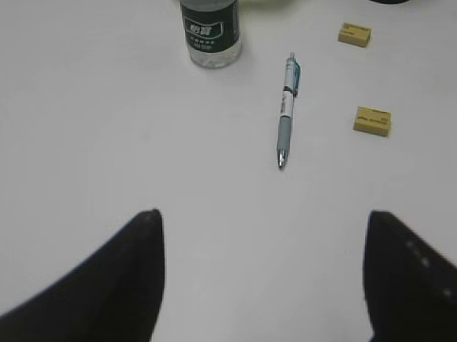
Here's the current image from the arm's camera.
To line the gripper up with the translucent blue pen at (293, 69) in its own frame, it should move 1.5 in to the right and 2.0 in down.
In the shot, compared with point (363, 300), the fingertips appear higher.
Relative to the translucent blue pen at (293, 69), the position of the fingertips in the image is lower.
